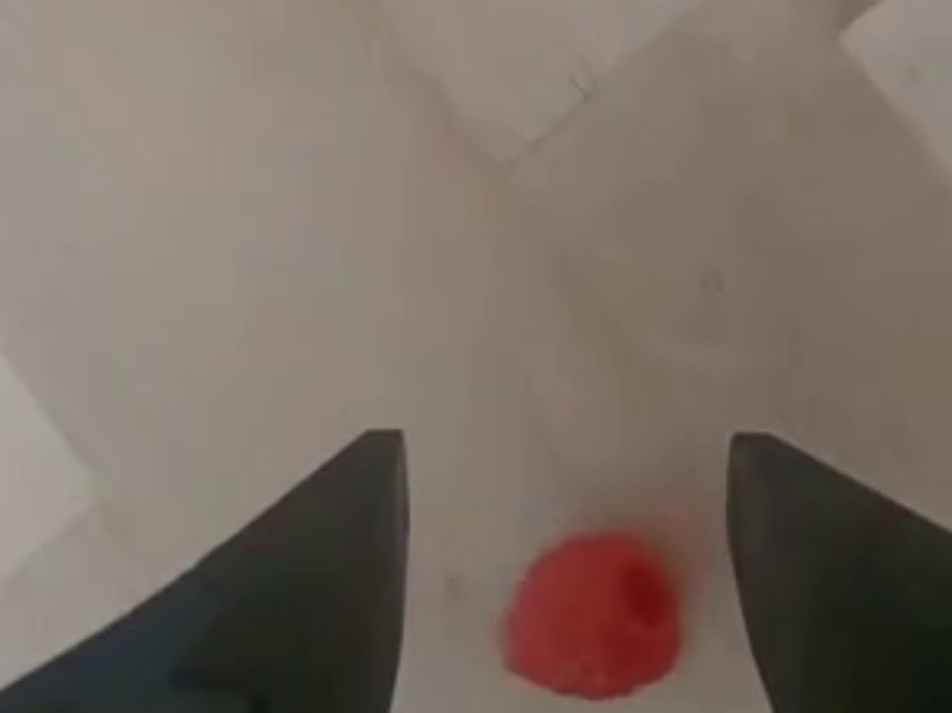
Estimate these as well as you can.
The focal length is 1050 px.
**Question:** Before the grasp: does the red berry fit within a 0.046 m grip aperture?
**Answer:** yes

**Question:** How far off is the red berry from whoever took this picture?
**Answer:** 0.137 m

